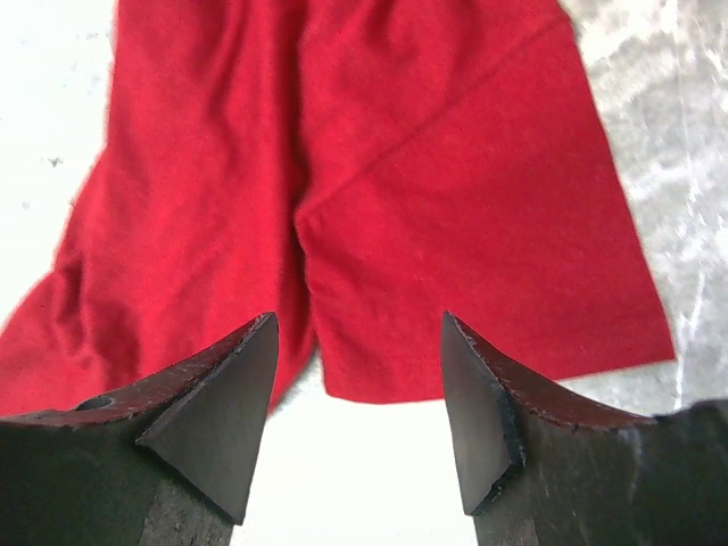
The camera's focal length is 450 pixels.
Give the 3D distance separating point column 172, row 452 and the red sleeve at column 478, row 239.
205 mm.
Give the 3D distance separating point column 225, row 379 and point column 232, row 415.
11 mm.
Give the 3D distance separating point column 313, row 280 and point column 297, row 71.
133 mm.
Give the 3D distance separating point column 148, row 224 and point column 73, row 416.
286 mm.
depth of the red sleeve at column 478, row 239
251 mm.
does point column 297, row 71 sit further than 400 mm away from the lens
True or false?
False.
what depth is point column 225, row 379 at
99 mm.
